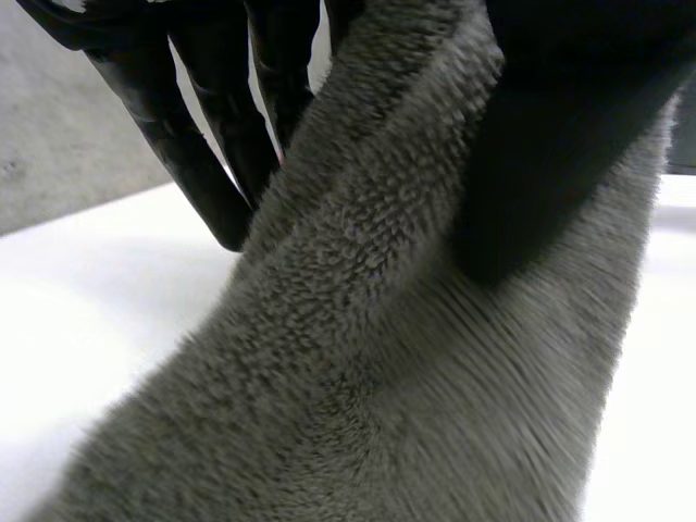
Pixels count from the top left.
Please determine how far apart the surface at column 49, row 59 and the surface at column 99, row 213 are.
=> 0.198 m.
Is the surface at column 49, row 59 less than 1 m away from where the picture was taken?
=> Yes.
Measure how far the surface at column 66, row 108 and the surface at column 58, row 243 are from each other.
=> 0.201 m.
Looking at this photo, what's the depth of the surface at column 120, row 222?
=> 0.537 m.
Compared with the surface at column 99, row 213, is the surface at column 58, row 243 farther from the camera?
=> No.
